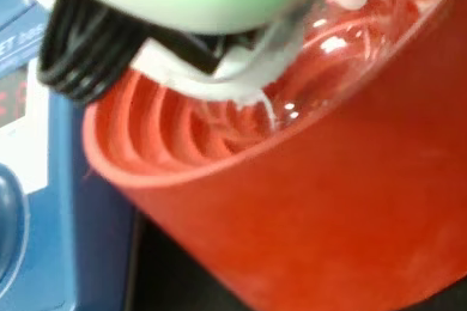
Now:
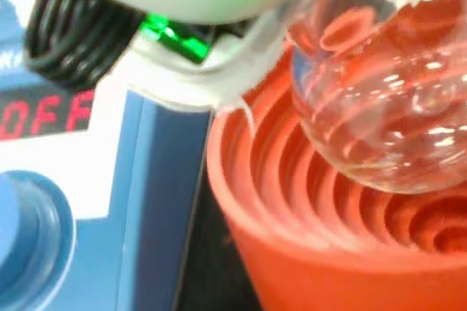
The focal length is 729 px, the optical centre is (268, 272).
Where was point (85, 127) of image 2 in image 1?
[24, 112]
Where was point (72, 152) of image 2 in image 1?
[18, 137]
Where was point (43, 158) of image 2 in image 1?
[0, 148]
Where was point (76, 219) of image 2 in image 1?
[26, 194]
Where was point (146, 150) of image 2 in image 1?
[70, 119]
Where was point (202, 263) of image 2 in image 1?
hidden
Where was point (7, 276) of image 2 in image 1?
out of view
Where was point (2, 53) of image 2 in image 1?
out of view
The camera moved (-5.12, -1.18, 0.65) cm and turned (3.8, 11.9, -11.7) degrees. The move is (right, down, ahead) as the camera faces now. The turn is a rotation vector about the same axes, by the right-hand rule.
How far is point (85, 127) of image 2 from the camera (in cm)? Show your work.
Same point in image 1: (24, 112)
Lens distortion: small
With the camera's turn undone = (24, 112) rotated by (-3.8, -11.9, 11.7) degrees = (-116, 84)
Parallax in x = -116 - 85 = -201 px
Pixels from centre = -116 - 268 = -384 px
Depth = (focal length * move right - pixels from centre * move ahead) / parallax = (729 * (-5.12) - (-384) * 0.65) / (-201) = (-3732.48 - (-249.6)) / (-201) = -3482.88 / (-201) = 17.3 cm
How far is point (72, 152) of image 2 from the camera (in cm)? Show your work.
Same point in image 1: (18, 137)
Lens distortion: small
With the camera's turn undone = (18, 137) rotated by (-3.8, -11.9, 11.7) degrees = (-129, 108)
Parallax in x = -129 - 72 = -201 px
Pixels from centre = -129 - 268 = -397 px
Depth = (focal length * move right - pixels from centre * move ahead) / parallax = (729 * (-5.12) - (-397) * 0.65) / (-201) = (-3732.48 - (-258.05)) / (-201) = -3474.43 / (-201) = 17.3 cm
